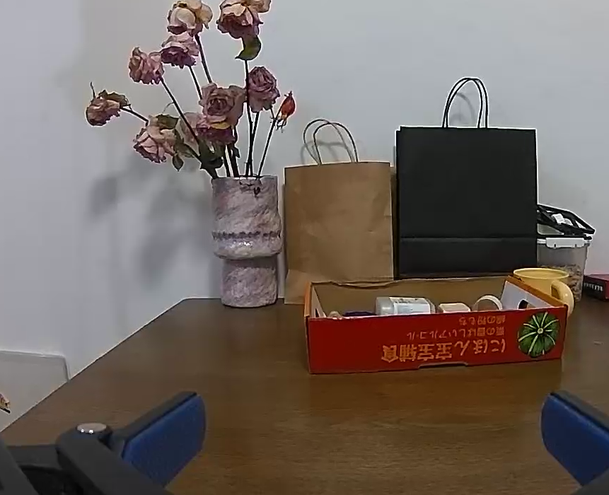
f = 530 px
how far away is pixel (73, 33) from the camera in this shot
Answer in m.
1.080
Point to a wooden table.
(308, 431)
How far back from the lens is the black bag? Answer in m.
0.905
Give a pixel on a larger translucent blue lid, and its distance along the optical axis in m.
Not in this picture.
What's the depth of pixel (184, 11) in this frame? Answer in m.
0.814
